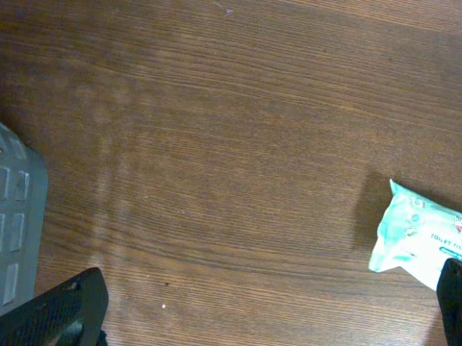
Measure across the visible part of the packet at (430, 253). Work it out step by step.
Actual size ≈ 6.8 cm
Endpoints: (418, 280), (450, 210)
Apparent size = sqrt((450 - 418)^2 + (280 - 210)^2) = 77 px
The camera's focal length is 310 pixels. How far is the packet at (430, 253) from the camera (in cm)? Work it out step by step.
Distance = focal length * actual size / apparent size = 310 * 6.8 / 77 = 27.4 cm
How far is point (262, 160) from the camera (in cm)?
30.0
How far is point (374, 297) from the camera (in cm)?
28.9
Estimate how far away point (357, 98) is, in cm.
31.3
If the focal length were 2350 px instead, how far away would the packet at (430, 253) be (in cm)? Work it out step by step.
Distance = focal length * actual size / apparent size = 2350 * 6.8 / 77 = 207.5 cm
